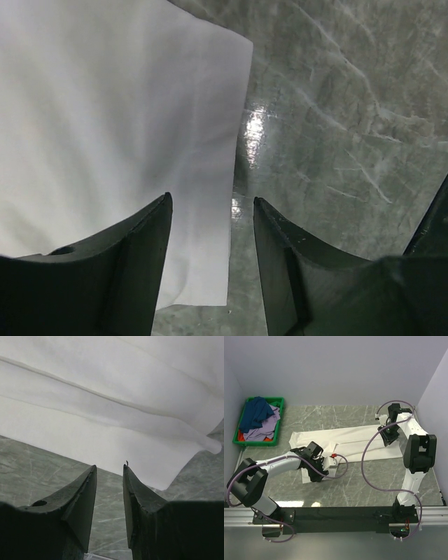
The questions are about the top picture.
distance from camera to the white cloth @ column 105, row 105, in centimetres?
14.3
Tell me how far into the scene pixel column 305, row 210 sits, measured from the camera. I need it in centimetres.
18.0
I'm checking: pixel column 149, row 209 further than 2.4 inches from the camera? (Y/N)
Y
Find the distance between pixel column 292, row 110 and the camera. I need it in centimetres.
15.4
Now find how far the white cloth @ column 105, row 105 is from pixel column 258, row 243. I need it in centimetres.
10.6
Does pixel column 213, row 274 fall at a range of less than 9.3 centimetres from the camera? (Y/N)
N
